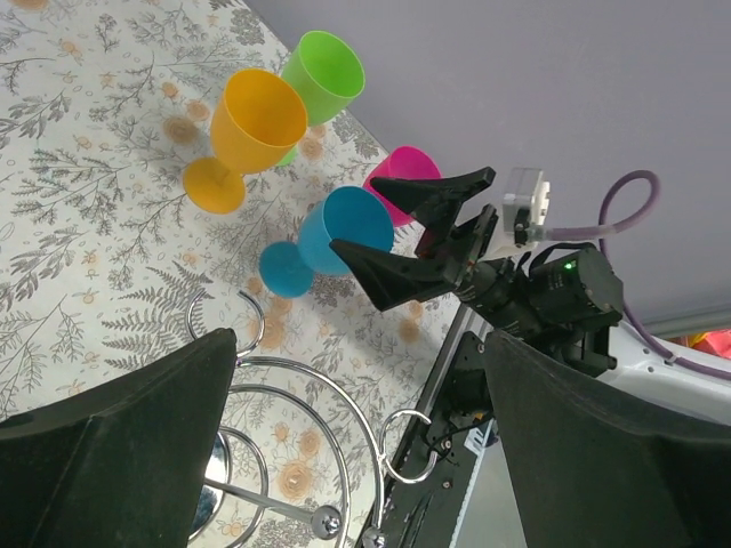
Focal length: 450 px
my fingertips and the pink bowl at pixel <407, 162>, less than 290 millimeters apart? nope
